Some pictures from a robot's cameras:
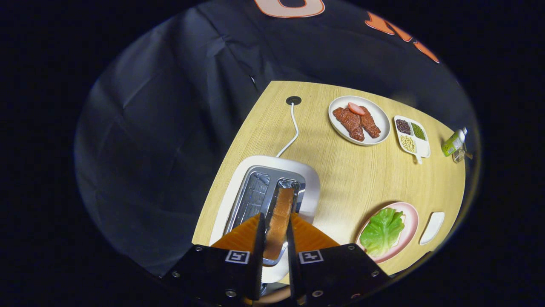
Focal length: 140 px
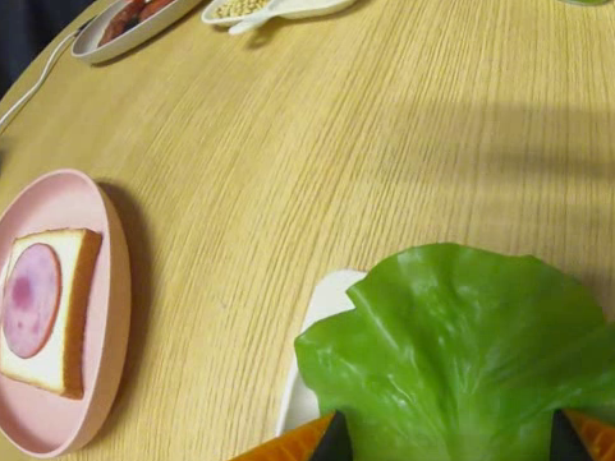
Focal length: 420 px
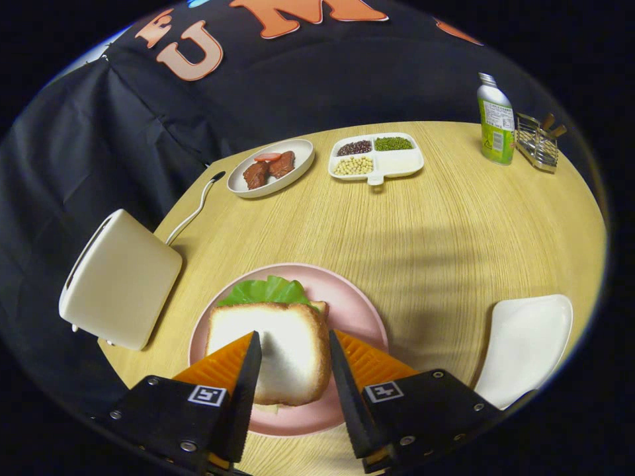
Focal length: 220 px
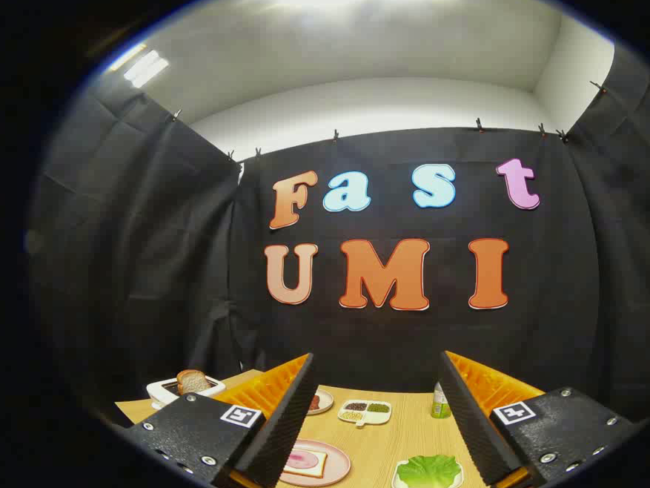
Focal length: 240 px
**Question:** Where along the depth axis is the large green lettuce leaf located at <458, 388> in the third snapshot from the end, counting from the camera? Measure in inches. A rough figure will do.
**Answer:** 5 in

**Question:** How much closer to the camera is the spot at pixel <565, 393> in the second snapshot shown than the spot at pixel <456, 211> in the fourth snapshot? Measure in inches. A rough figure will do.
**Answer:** 33 in

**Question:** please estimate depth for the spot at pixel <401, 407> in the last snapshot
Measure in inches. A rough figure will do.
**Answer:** 24 in

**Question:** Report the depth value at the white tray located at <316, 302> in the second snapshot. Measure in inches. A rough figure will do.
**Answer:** 8 in

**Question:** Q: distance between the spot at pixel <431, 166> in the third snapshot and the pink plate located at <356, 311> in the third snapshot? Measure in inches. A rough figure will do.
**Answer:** 11 in

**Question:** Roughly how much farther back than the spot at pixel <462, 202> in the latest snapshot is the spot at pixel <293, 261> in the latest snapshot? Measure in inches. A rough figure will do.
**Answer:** 10 in

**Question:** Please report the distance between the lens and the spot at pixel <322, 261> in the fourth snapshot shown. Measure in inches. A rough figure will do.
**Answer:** 45 in

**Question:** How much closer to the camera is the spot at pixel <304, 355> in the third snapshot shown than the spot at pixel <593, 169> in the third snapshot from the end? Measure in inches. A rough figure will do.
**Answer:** 2 in

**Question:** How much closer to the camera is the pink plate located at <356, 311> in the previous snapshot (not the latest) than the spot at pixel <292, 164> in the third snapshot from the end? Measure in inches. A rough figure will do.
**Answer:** 2 in

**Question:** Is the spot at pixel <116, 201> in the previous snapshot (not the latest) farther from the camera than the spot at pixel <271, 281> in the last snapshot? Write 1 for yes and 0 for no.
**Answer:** 0

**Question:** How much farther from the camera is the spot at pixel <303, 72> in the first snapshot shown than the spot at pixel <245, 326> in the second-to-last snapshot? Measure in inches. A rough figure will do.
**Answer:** 18 in

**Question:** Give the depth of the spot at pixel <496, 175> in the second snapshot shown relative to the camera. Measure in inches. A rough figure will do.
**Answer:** 8 in

